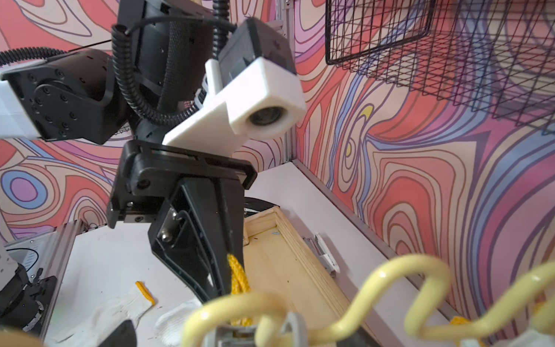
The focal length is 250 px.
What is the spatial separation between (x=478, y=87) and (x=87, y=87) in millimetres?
458

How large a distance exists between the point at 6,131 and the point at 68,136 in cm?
7.0

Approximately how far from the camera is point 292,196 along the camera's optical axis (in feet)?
2.368

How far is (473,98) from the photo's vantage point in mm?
388

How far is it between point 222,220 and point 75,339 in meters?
0.507

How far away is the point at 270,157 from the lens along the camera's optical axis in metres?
0.885

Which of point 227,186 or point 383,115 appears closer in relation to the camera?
point 227,186

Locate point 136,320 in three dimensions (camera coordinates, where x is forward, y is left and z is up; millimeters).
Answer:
(438, 278, -270)

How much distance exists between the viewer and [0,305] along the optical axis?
0.369 metres

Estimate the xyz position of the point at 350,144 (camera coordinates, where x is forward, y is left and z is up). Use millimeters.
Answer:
(635, -167, 62)

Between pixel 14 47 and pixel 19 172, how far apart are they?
11.45 inches

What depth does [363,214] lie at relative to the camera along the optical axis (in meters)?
0.647

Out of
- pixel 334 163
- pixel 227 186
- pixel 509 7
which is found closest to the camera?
pixel 227 186

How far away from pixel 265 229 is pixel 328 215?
17.0 cm

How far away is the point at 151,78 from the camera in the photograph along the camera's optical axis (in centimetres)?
20.0

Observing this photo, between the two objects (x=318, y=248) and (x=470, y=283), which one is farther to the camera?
(x=318, y=248)

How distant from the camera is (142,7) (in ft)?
0.586

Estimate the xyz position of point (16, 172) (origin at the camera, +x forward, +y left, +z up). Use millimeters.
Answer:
(564, 691, 5)

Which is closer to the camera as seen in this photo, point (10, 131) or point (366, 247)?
point (10, 131)

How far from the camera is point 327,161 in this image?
0.739 m

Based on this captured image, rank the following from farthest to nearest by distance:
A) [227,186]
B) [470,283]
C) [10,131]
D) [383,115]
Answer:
1. [383,115]
2. [470,283]
3. [10,131]
4. [227,186]

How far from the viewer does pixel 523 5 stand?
1.061 feet

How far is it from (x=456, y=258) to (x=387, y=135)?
228 millimetres
